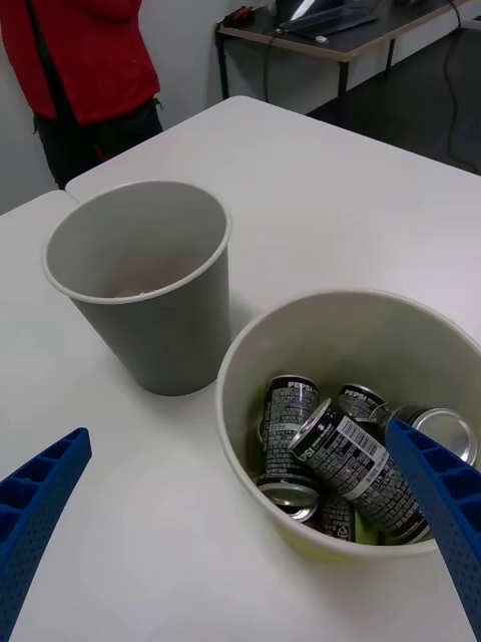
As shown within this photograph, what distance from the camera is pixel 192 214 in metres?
0.508

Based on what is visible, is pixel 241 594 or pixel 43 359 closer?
pixel 241 594

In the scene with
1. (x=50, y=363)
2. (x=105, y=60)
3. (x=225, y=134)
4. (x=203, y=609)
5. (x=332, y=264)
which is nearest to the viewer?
(x=203, y=609)

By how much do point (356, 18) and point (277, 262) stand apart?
188.5 centimetres

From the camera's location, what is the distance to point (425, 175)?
0.850 meters

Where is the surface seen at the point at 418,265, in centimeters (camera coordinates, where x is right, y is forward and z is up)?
(31.3, 67.4, 10.1)

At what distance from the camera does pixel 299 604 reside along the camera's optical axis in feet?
1.281

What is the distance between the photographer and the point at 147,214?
52.3 centimetres

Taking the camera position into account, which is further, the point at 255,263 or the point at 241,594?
the point at 255,263

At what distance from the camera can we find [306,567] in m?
0.409

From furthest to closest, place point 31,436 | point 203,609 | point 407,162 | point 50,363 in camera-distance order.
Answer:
point 407,162 > point 50,363 > point 31,436 > point 203,609

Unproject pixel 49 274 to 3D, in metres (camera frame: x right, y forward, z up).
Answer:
(-0.188, 0.394, 0.050)

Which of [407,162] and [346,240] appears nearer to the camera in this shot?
[346,240]

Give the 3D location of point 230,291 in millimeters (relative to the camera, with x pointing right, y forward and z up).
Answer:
(-9, 671, 55)

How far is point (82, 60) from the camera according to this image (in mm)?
1137

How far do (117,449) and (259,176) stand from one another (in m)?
0.663

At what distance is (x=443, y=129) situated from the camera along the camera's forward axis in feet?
8.200

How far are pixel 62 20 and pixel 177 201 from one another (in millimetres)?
966

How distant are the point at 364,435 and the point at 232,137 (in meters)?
0.936

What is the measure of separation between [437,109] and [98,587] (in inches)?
128.62

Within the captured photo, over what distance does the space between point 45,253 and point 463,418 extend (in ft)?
1.368

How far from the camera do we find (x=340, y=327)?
0.373 m

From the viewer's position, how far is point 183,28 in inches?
71.66
